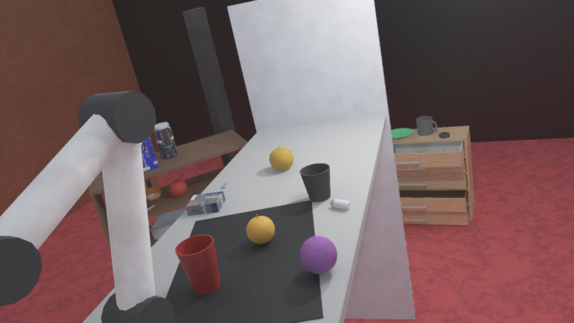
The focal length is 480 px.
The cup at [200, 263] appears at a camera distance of 89 centimeters.
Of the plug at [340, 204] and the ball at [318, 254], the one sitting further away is the plug.
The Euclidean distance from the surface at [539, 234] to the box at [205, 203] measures 197 centimeters.
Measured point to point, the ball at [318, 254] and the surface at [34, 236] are 49 centimeters apart.
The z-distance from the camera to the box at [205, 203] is 127 centimeters.
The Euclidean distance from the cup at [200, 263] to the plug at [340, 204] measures 39 centimeters.
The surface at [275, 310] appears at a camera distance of 84 centimeters.
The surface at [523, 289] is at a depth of 213 centimeters.
